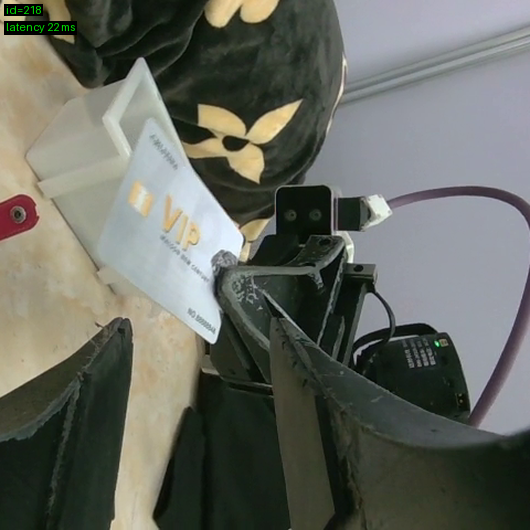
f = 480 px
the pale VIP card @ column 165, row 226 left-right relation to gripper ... left
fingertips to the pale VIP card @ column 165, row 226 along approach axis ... 38 millimeters
